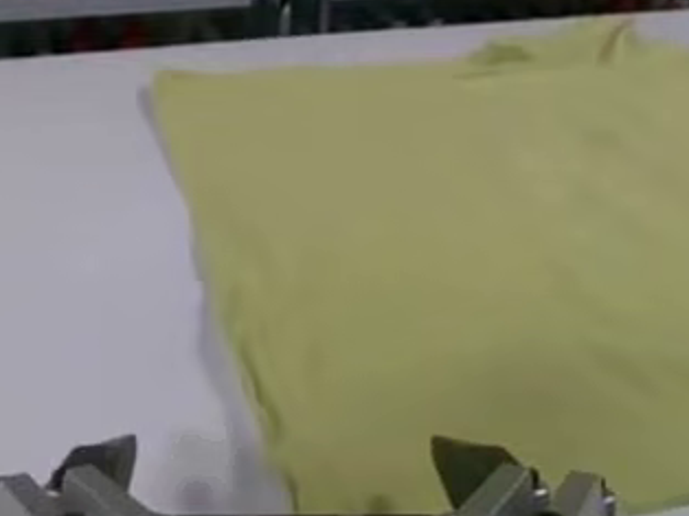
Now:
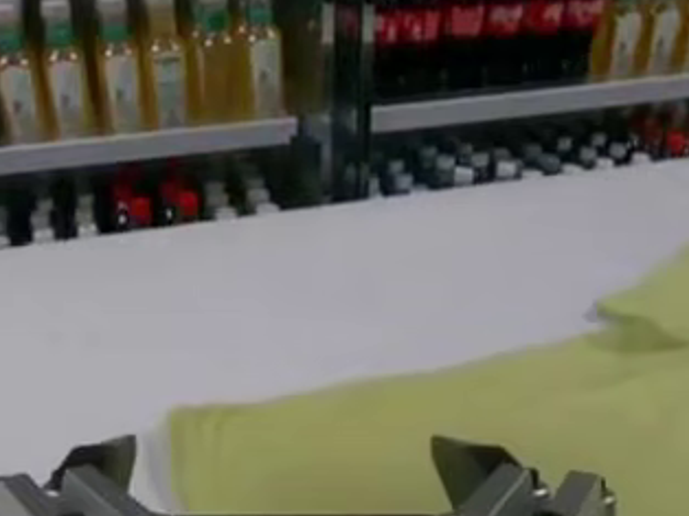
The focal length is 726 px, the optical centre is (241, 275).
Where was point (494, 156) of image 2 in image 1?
hidden
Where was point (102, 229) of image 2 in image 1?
hidden
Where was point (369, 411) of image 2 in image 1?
[250, 201]
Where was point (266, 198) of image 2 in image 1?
hidden
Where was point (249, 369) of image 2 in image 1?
[143, 167]
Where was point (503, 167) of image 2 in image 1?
hidden
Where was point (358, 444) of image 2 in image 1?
[232, 225]
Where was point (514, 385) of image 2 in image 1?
[395, 185]
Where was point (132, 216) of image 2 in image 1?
hidden
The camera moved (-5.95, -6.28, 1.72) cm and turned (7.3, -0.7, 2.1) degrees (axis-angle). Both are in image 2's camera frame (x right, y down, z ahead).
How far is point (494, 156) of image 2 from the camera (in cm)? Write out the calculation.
In image 1: hidden, so can't triangulate
Depth by eye ≈ 133.8 cm
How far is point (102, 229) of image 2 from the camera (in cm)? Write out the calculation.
In image 1: hidden, so can't triangulate
Depth by eye ≈ 116.1 cm
